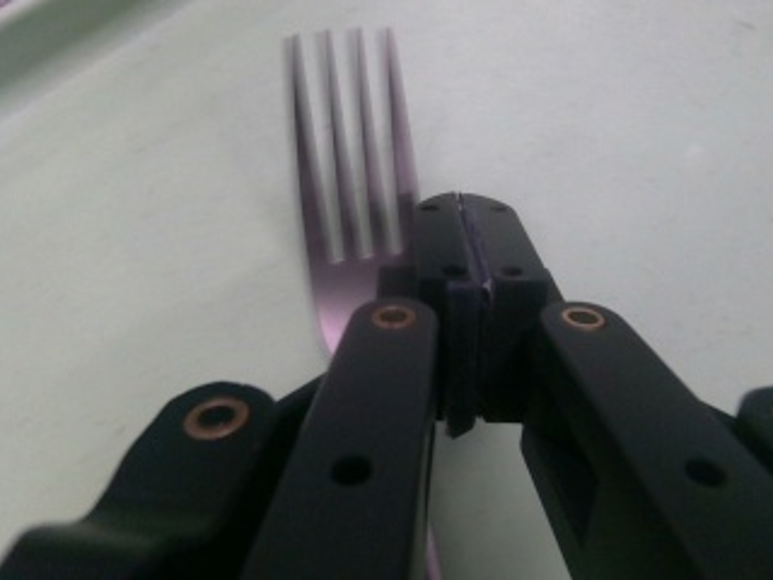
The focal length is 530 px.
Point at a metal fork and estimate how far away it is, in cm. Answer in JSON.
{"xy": [349, 250], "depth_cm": 10.0}
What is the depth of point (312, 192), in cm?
10.7
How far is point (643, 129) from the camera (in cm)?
12.1
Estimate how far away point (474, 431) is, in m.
0.105
